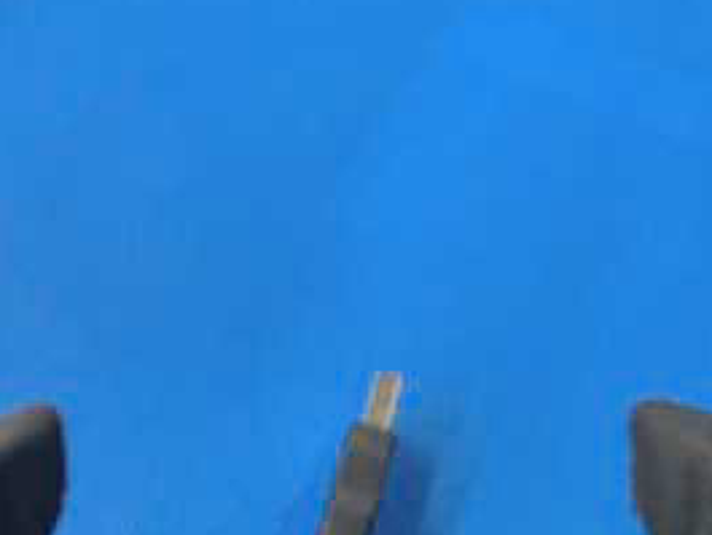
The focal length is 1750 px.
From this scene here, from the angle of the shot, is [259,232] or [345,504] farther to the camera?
[259,232]

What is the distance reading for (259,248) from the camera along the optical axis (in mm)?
293

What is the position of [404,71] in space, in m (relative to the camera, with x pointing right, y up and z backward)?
(0.009, 0.036, -0.320)

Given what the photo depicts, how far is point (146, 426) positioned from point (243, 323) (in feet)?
0.082

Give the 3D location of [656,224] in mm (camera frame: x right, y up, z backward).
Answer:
(52, 7, -304)

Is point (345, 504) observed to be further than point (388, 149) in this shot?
No

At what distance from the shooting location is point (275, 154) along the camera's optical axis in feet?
1.003

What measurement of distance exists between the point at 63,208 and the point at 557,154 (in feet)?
0.287

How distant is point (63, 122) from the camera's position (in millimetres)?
306

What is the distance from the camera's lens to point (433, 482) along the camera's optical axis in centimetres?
26.7

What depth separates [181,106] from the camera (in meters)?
0.310

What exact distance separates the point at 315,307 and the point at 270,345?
0.011m

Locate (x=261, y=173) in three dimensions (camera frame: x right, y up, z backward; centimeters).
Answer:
(-1.6, 1.6, -30.3)

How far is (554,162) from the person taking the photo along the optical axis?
1.020 ft

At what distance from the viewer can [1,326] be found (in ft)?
0.914

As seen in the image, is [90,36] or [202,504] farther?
[90,36]

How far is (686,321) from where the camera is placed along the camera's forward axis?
29.2cm

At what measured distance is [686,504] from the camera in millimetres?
139

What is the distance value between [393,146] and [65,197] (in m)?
0.058

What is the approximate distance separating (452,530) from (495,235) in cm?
5.9
